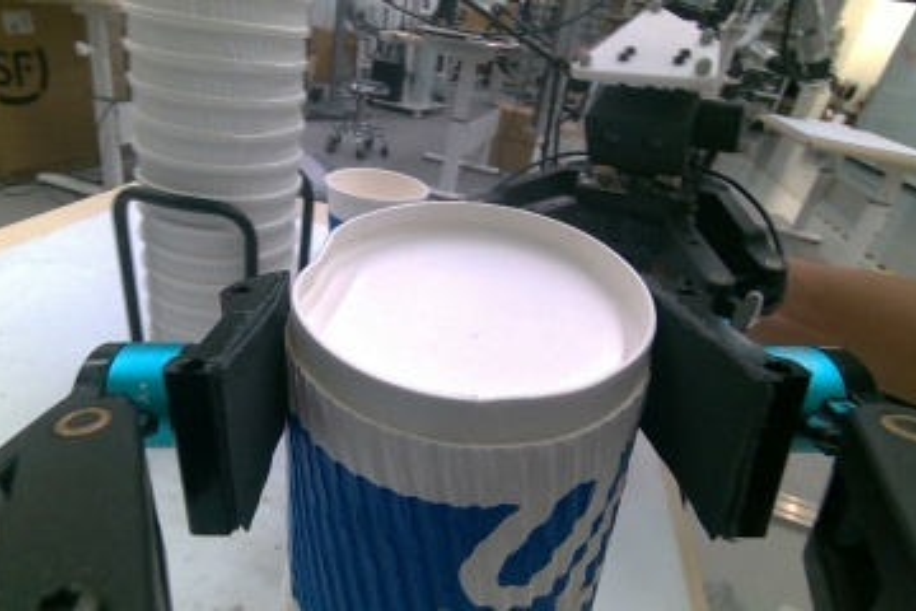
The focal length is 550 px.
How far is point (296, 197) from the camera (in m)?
0.277
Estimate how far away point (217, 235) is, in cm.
25.2
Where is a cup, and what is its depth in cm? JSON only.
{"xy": [466, 421], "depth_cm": 7.2}
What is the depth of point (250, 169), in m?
0.243
